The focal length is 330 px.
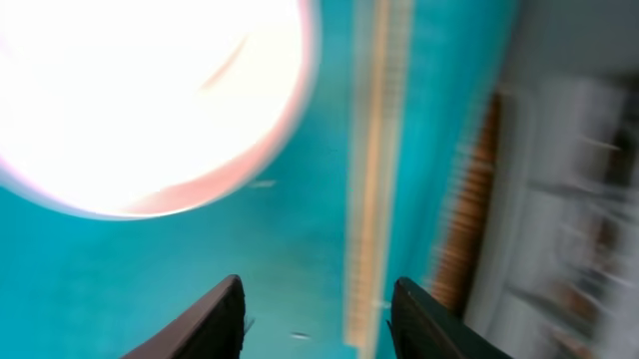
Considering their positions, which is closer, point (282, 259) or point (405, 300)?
point (405, 300)

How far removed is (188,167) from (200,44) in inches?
2.68

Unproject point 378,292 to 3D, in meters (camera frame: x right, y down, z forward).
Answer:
(0.040, 0.074, 0.208)

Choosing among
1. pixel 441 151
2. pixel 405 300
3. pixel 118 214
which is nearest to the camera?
pixel 405 300

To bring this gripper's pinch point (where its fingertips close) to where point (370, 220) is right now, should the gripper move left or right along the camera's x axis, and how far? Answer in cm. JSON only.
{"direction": "right", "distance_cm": 3.4}

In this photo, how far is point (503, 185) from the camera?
0.18 metres

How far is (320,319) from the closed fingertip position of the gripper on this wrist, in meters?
0.13

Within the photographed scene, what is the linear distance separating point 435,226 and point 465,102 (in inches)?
3.04

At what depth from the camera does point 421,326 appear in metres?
0.07

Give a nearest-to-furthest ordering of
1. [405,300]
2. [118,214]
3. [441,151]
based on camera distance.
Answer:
[405,300]
[118,214]
[441,151]

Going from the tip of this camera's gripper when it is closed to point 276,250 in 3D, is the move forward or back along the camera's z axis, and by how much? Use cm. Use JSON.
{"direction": "forward", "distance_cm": 10.8}

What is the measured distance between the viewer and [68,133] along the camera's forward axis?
0.596 ft

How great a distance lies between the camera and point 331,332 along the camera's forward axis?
0.21 metres

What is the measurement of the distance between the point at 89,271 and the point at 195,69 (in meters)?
0.14

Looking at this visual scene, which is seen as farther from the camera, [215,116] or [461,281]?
[461,281]

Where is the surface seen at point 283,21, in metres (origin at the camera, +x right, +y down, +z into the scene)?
(-0.018, -0.083, 0.171)

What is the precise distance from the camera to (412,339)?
3.10 inches

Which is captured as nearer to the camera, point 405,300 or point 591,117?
point 405,300

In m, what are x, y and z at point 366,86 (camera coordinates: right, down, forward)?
(0.029, -0.054, 0.189)

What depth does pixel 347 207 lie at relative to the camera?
7.88 inches

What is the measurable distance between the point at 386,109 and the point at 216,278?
5.82 inches

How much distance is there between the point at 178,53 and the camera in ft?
0.58

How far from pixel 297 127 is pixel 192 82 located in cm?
6.4

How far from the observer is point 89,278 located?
0.657 feet

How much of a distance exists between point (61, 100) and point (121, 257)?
0.320 feet

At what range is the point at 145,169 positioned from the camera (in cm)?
18.5

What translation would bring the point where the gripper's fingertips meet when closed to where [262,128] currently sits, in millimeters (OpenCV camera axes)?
(-30, -62, 84)
